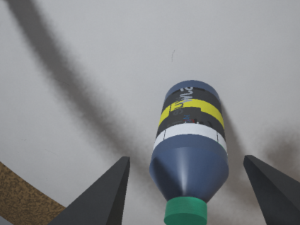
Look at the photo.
- How much distance lies between the bottle near x=190, y=154 and the surface at x=134, y=169, point to point? Roughly is fine.
- About 208 millimetres
- Is the surface at x=114, y=32 nearer than 500 millimetres to the camera or not? True or false?
- True
- which one is more distant the bottle near x=190, y=154 or the surface at x=209, y=203
- The surface at x=209, y=203
- For the log: distance between the surface at x=114, y=32 and the surface at x=120, y=125? Roughly is fine.
- About 125 millimetres
- Find the real distance, not the image one, between the surface at x=52, y=181 and the surface at x=200, y=147. Roughly is fine.
- About 385 millimetres
- which one closer to camera, the surface at x=120, y=125 or the surface at x=200, y=147?
- The surface at x=200, y=147
- What distance separates the surface at x=97, y=150 from the camera? Roughly is fine.
- About 337 millimetres
- Depth of the surface at x=134, y=169 from the viewer? Roughly is fine.
- About 348 millimetres
